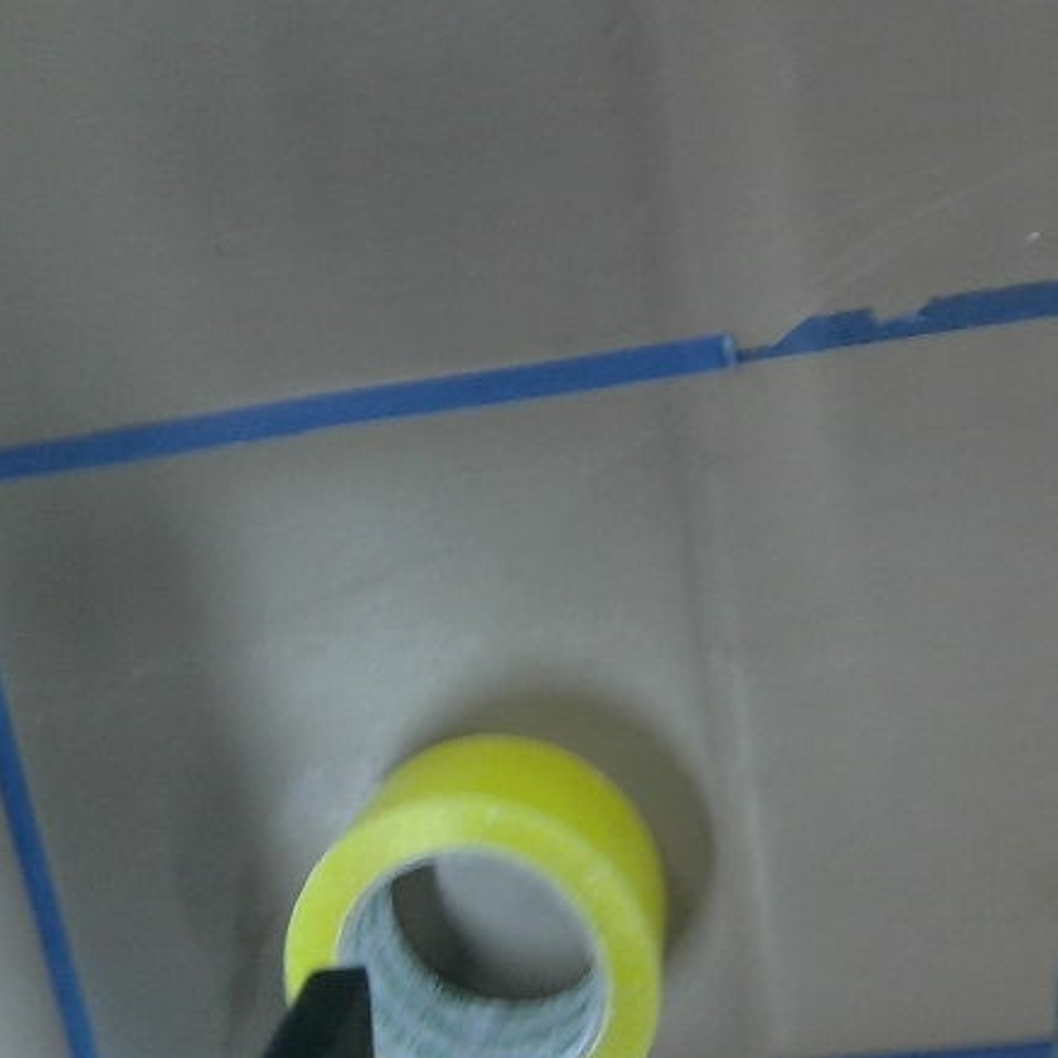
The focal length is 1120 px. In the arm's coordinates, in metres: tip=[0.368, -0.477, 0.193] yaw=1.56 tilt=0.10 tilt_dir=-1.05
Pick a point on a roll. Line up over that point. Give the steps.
Roll: pixel (485, 945)
Going straight down, the gripper lands at: (717, 680)
Error right in the picture ≈ -0.079 m
Error up in the picture ≈ -0.093 m
Picture right, in the arm's axes = (cos(yaw), sin(yaw)) = (cos(1.56), sin(1.56)) = (0.011, 1.000)
Picture up, in the arm's axes = (-sin(yaw), cos(yaw)) = (-1.000, 0.011)
Move = error right * picture right + error up * picture up = -0.079 * (0.011, 1.000) + (-0.093) * (-1.000, 0.011) = (0.092, -0.080) m
Target = tip + move = (0.368, -0.477) + (0.092, -0.080) = (0.460, -0.557) m
Distance to move = sqrt(0.092^2 + (-0.080)^2) = 0.122 m
Already lined up (within 0.02 m)? 0.122 >= 0.02, so no
